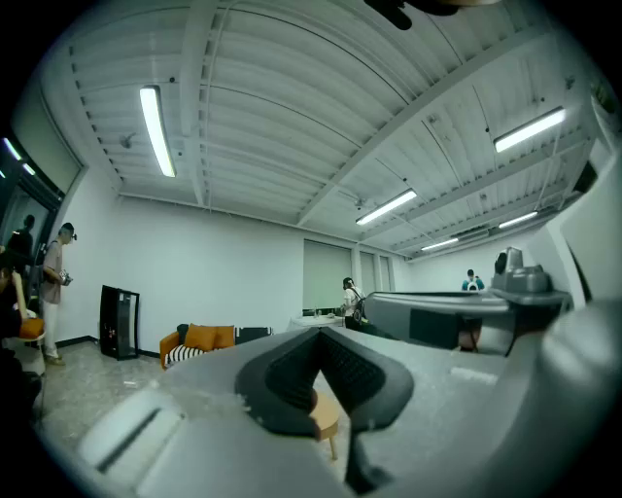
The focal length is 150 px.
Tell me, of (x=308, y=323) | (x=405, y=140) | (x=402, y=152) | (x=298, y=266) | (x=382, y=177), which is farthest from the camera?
(x=298, y=266)

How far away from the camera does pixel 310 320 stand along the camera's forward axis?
8.134ft

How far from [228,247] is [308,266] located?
1.68m

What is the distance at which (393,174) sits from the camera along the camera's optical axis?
1.88 m

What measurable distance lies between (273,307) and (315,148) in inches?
101.37

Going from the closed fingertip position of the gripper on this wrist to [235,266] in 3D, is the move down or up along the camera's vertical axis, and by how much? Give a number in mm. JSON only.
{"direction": "down", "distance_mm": 222}

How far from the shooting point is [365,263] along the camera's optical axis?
425.1cm

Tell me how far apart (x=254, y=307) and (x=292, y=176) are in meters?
2.22

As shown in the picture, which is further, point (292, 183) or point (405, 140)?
point (292, 183)

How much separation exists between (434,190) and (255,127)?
113.45 inches

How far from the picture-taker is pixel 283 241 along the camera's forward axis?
9.834ft

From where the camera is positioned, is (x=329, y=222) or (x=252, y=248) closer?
(x=252, y=248)

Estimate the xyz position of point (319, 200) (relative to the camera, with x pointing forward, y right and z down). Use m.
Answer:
(2.268, 0.083, -0.803)

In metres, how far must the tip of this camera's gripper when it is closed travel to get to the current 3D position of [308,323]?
2.43

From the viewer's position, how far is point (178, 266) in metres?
1.92

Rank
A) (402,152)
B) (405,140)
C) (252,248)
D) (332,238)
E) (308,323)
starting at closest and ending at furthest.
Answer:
(405,140), (402,152), (308,323), (252,248), (332,238)

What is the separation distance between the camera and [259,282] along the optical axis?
2539 millimetres

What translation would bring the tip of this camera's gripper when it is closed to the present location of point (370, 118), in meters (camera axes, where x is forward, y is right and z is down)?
(1.047, 0.576, -1.428)

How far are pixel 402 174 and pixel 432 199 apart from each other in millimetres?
1077

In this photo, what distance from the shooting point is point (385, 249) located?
4465mm

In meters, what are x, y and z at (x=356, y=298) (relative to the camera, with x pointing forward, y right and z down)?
(2.370, 0.708, 0.788)

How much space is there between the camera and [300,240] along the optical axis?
3212 millimetres

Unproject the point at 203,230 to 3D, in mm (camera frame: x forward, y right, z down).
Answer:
(2279, -1983, -384)

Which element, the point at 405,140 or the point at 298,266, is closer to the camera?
the point at 405,140

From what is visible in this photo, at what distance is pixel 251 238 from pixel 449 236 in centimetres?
526.9

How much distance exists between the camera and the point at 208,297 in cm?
205.6

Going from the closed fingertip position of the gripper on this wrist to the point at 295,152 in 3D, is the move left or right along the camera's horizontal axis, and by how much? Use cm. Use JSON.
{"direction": "left", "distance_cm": 23.0}
